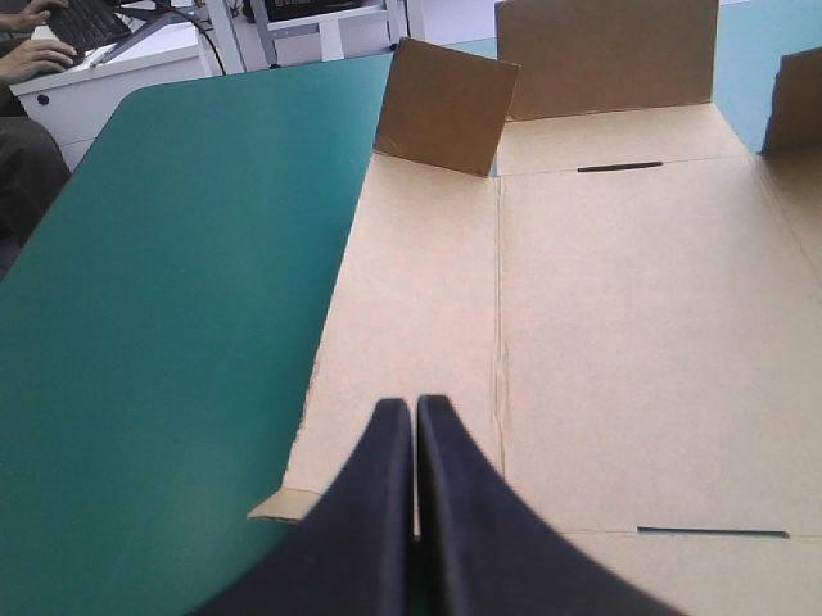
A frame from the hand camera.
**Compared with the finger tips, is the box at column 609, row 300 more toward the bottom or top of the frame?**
top

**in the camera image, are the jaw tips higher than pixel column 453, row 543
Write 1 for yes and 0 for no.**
1

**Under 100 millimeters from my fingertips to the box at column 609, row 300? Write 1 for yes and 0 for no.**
0

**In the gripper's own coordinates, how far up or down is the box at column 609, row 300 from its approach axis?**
down: 77 millimeters

